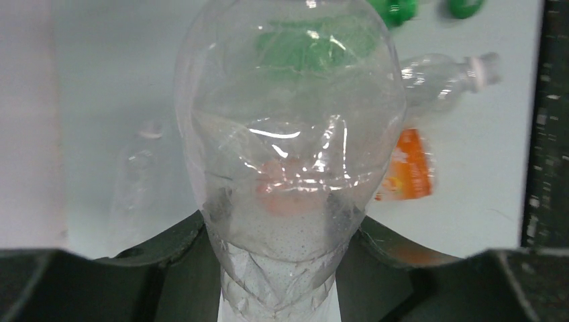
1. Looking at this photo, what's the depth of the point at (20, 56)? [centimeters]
49.7 cm
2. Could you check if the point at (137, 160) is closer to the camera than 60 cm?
yep
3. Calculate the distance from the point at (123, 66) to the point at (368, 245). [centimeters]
49.9 cm
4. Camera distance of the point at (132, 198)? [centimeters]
40.4 cm
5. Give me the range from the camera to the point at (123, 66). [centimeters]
45.4 cm
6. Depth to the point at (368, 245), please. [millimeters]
80 mm
